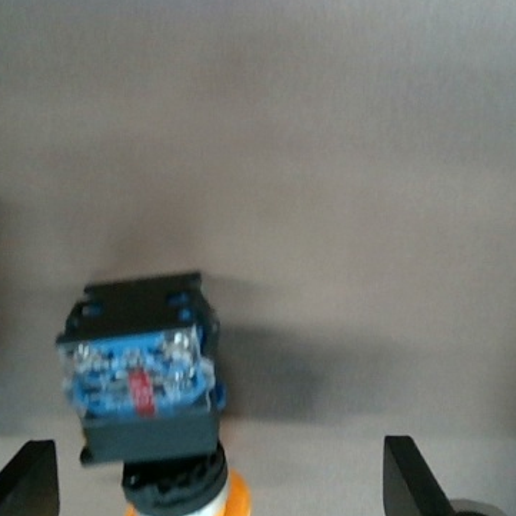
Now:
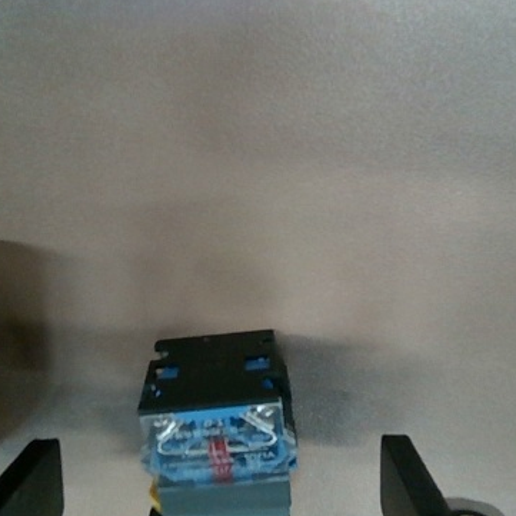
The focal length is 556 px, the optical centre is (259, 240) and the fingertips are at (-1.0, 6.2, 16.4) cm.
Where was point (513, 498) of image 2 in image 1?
[456, 446]
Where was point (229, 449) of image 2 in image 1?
[148, 380]
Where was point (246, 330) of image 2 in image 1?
[174, 275]
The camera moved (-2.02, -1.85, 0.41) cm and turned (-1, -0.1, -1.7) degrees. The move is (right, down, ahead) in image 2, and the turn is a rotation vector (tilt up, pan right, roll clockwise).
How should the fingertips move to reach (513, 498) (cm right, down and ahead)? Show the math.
In image 1: (456, 446)
Lens distortion: small
Without the rotation = (456, 446) rotated by (1, 0.1, 1.7) degrees = (450, 441)
Disparity in x = 450 − 513 = -63 px
Pixels from centre = 450 − 259 = 191 px
Depth = (focal length × move right − pixels from centre × move ahead) ÷ disparity = (556 × (-2.02) − 191 × 0.41) ÷ (-63) = (-1123.12 − 78.31) ÷ (-63) = -1201.43 ÷ (-63) = 19.1 cm
Right of the camera = (x − centre x) × depth ÷ focal length = (513 − 259) × 19.1 ÷ 556 = 8.7 cm
Down from the camera = (y − centre y) × depth ÷ focal length = (498 − 240) × 19.1 ÷ 556 = 8.9 cm
Offset = (right, down, depth) − fingertips = (8.7, 8.9, 19.1) − (-1.0, 6.2, 16.4) = (9.7, 2.7, 2.7) cm
Would closing now pinch that exact spot? no
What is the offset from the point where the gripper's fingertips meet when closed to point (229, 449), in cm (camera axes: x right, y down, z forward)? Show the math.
In image 1: (148, 380)
Lens distortion: small
Without the rotation = (148, 380) rotated by (1, 0.1, 1.7) degrees = (146, 366)
Disparity in x = 146 − 229 = -83 px
Pixels from centre = 146 − 259 = -113 px
Depth = (focal length × move right − pixels from centre × move ahead) ÷ disparity = (556 × (-2.02) − (-113) × 0.41) ÷ (-83) = (-1123.12 − (-46.33)) ÷ (-83) = -1076.79 ÷ (-83) = 13.0 cm
Right of the camera = (x − centre x) × depth ÷ focal length = (229 − 259) × 13.0 ÷ 556 = -0.7 cm
Down from the camera = (y − centre y) × depth ÷ focal length = (449 − 240) × 13.0 ÷ 556 = 4.9 cm
Offset = (right, down, depth) − fingertips = (-0.7, 4.9, 13.0) − (-1.0, 6.2, 16.4) = (0.3, -1.3, -3.4) cm
Would closing now pinch that exact spot? maybe
